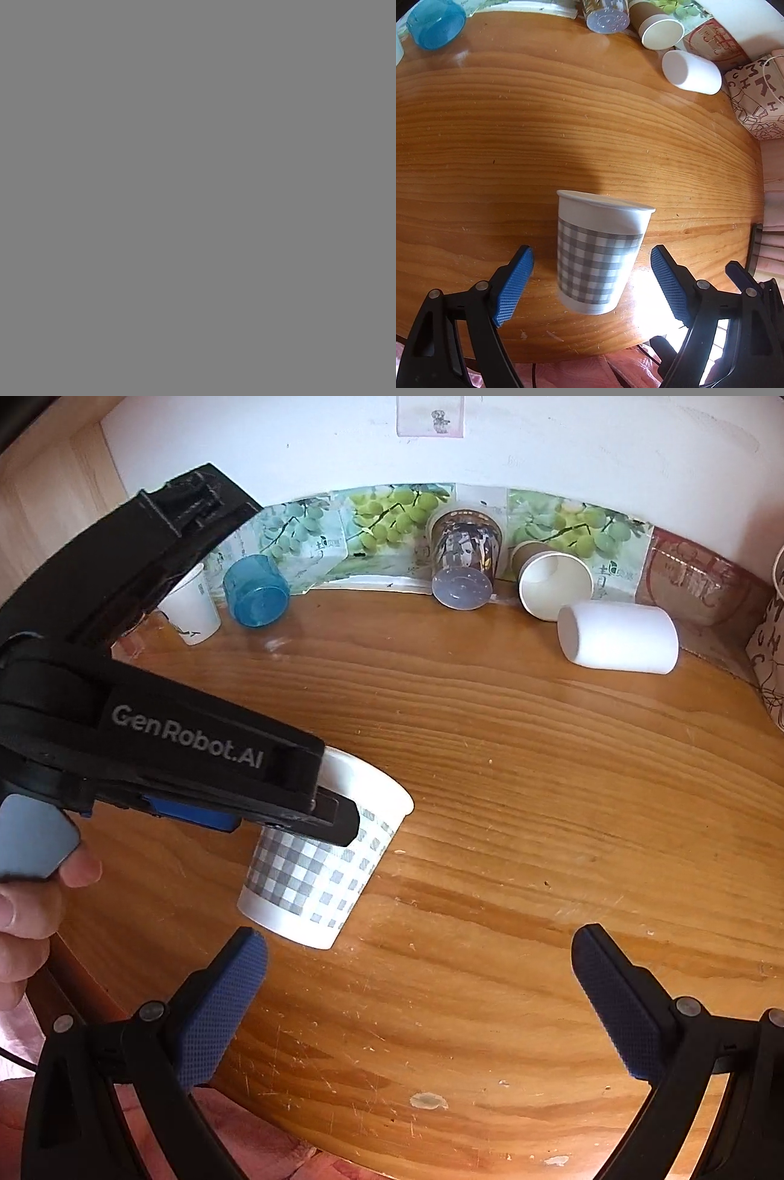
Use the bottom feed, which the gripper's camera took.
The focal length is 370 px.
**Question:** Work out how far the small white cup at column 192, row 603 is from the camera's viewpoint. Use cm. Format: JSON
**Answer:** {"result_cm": 33.5}

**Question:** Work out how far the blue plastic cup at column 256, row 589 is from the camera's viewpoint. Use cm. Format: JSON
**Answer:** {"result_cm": 31.8}

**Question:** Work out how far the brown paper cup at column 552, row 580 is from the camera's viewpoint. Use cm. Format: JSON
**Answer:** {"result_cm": 26.9}

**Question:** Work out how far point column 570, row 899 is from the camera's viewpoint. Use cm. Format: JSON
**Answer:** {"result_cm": 18.0}

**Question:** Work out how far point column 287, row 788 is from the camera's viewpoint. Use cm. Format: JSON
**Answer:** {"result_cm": 8.0}

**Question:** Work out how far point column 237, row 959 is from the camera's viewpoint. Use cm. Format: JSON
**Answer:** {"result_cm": 8.8}

